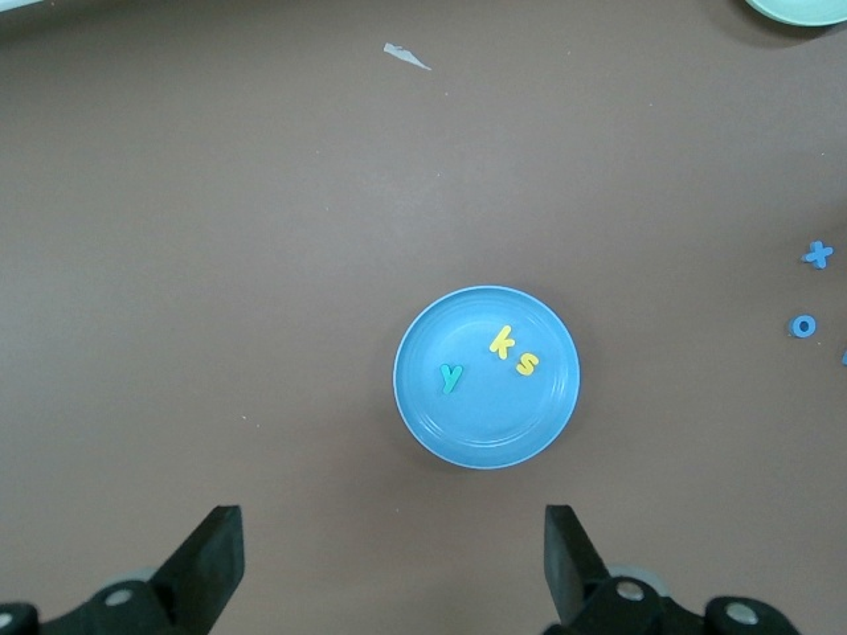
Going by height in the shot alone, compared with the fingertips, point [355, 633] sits lower.
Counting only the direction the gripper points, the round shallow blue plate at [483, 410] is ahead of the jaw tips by 394 mm.
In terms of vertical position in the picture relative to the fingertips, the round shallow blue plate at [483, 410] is further up.
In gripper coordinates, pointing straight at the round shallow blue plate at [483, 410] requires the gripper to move down.
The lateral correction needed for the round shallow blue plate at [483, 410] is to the right.
